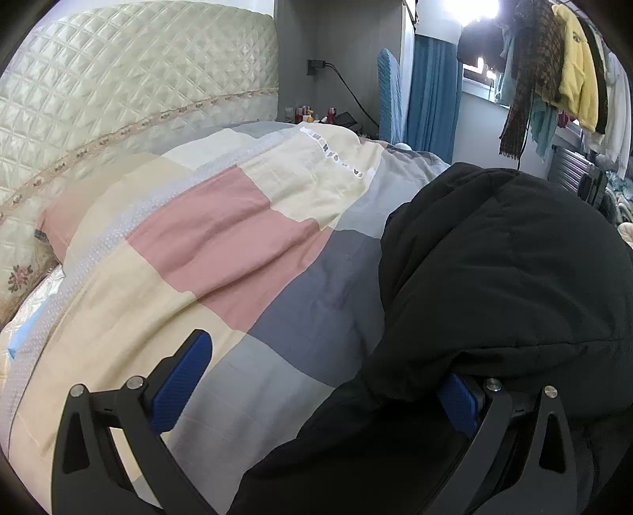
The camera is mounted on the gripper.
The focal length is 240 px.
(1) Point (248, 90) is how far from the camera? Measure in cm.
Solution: 61.0
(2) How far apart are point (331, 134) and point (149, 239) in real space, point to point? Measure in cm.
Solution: 44.4
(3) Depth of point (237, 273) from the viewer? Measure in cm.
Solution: 23.1
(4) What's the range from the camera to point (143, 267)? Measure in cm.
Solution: 18.5
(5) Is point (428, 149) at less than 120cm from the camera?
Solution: Nope
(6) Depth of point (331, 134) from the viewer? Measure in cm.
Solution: 49.6
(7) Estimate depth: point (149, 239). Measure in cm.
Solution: 20.1
